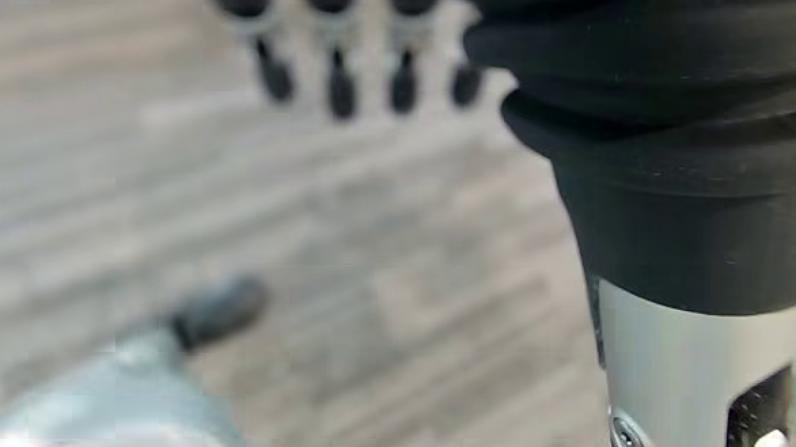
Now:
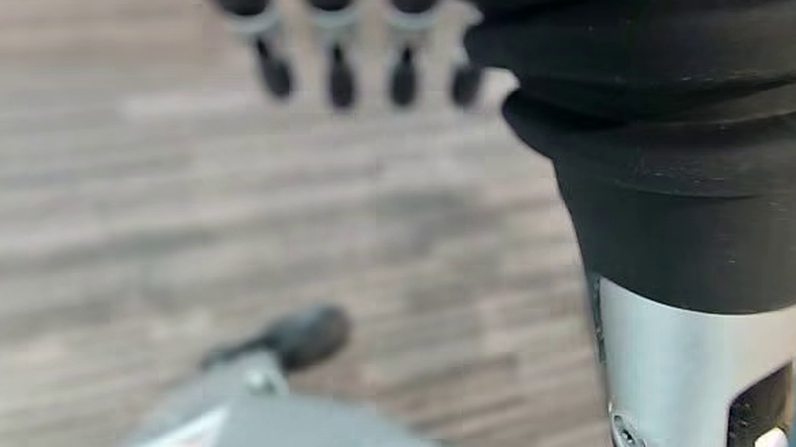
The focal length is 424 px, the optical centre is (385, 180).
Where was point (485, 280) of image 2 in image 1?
[508, 217]
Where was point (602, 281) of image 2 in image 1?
on the gripper
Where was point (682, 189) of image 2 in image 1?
on the gripper
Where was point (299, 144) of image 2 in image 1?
[318, 124]
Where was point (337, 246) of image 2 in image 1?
[374, 211]
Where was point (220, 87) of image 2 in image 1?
[231, 82]
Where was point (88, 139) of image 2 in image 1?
[115, 151]
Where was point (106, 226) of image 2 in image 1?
[154, 230]
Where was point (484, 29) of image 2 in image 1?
on the gripper
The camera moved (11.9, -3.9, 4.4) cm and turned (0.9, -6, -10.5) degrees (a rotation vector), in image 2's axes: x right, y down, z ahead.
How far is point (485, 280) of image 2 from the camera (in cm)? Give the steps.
Match in image 1: (508, 217)
Lens distortion: small
Corrected for the turn = (508, 217) rotated by (-0.9, 6, 10.5) degrees = (548, 252)
Disparity in x = 548 − 485 = 63 px
Pixels from centre = 548 − 385 = 163 px
Depth = (focal length × move right − pixels from centre × move ahead) / disparity = (424 × 11.9 − 163 × 4.4) / 63 = (5045.6 − 717.2) / 63 = 4328.4 / 63 = 68.7 cm
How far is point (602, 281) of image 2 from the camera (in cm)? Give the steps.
Match in image 1: it moves with the camera, so can't triangulate
Depth by eye ≈ 9.6 cm
